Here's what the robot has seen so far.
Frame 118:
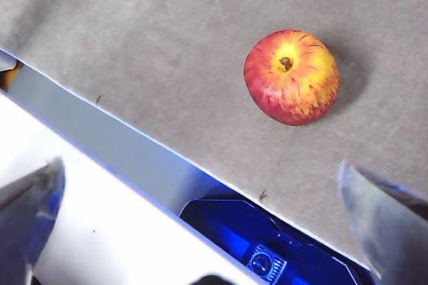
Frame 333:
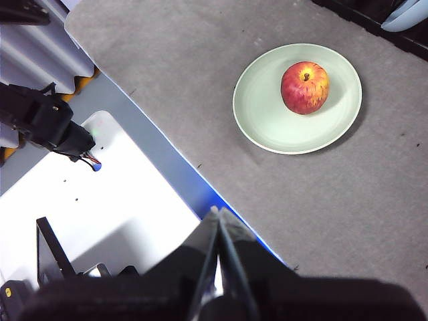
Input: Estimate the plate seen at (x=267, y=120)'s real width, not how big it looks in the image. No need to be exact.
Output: Edge to edge, the plate seen at (x=267, y=120) spans 0.20 m.
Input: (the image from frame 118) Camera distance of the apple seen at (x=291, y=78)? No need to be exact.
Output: The distance between the lens and the apple seen at (x=291, y=78) is 0.29 m.
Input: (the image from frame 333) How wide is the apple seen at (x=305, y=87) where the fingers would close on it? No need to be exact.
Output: The width across the apple seen at (x=305, y=87) works out to 0.07 m.
